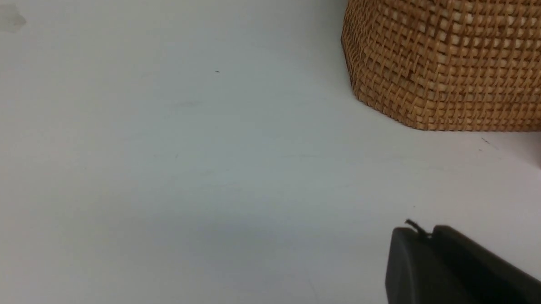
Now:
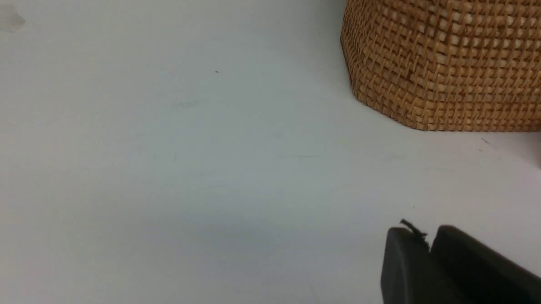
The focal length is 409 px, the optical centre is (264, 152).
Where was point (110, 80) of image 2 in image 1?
[111, 79]
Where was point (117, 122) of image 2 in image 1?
[118, 122]
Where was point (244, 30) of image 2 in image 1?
[245, 29]
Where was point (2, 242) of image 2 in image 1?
[4, 241]
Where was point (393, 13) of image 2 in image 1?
[394, 13]
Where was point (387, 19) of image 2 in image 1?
[387, 19]
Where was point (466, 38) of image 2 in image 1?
[466, 38]
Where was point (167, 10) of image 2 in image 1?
[168, 10]
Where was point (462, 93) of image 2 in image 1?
[463, 92]
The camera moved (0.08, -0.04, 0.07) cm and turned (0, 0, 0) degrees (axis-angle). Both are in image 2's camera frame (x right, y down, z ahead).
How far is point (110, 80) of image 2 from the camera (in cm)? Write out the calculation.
Same point in image 1: (111, 79)
Lens distortion: small
Corrected for the turn = (111, 79) rotated by (0, 0, 0) degrees = (111, 79)
Parallax in x = 111 - 110 = 1 px, too small to triangulate
Depth ~ 34.3 cm
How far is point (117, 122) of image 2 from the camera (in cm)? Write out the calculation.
Same point in image 1: (118, 122)
Lens distortion: small
Corrected for the turn = (118, 122) rotated by (0, 0, 0) degrees = (118, 122)
Parallax in x = 118 - 117 = 1 px, too small to triangulate
Depth ~ 30.6 cm
